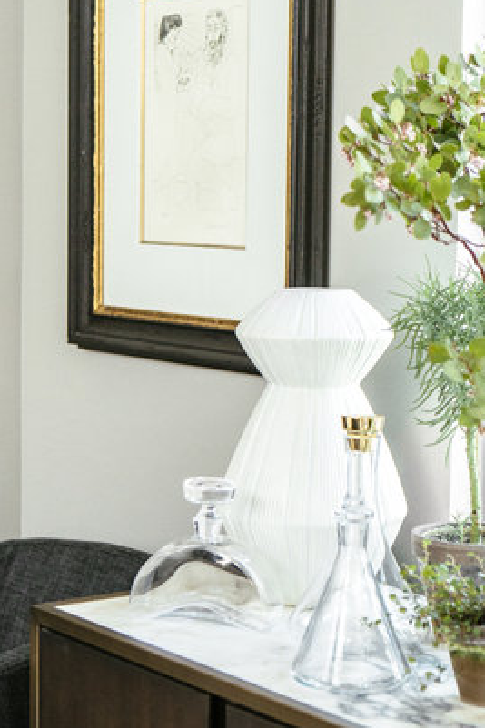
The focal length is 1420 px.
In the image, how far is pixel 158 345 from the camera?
2.50m

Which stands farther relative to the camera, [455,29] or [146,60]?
[146,60]

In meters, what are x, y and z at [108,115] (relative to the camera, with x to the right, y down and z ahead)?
(-0.24, -0.45, 2.60)

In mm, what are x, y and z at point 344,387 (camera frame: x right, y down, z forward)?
(136, 32, 1901)

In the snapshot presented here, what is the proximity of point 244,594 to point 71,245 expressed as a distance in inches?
41.8

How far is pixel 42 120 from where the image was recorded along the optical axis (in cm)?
281

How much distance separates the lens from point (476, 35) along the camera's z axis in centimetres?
196

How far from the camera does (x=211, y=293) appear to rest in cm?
239

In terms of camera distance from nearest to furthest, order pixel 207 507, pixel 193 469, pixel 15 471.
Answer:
pixel 207 507 < pixel 193 469 < pixel 15 471

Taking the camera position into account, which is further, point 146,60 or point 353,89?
point 146,60

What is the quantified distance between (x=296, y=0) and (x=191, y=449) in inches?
30.6

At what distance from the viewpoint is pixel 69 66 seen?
8.76 feet

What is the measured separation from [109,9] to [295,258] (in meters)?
0.68

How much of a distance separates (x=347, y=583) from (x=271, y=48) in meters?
1.02

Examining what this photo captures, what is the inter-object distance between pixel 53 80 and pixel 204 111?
1.65ft

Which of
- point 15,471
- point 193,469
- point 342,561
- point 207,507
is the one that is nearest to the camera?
point 342,561

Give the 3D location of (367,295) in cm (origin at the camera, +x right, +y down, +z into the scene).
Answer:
(18, -10, 209)

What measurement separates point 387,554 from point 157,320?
0.87 m

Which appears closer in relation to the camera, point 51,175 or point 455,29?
point 455,29

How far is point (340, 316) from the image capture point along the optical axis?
1.87m

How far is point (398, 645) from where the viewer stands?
1.54 metres

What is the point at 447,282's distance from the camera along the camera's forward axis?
1967 mm

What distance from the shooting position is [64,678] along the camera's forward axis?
184 cm
